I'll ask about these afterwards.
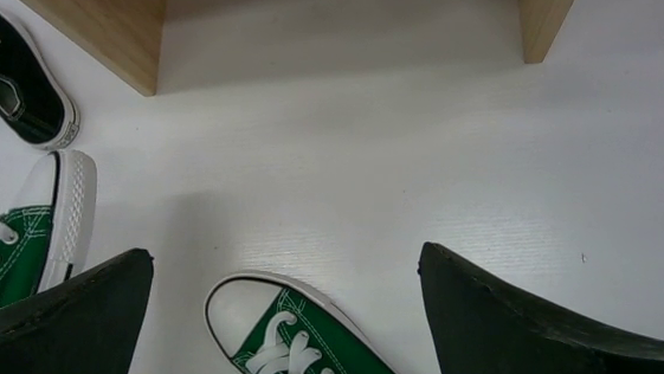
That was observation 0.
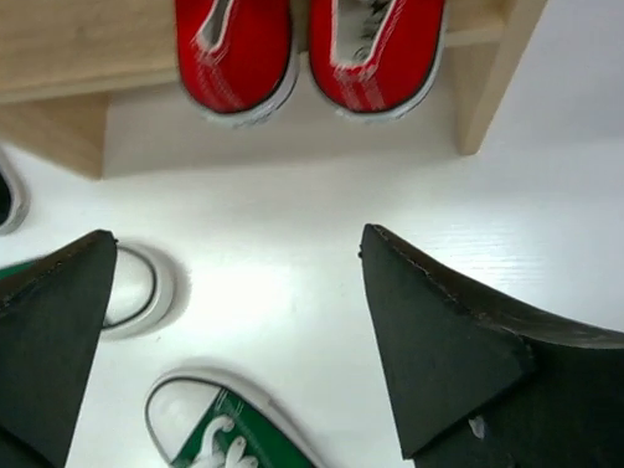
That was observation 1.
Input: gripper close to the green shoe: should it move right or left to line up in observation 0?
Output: left
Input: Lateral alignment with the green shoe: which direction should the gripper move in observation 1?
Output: left
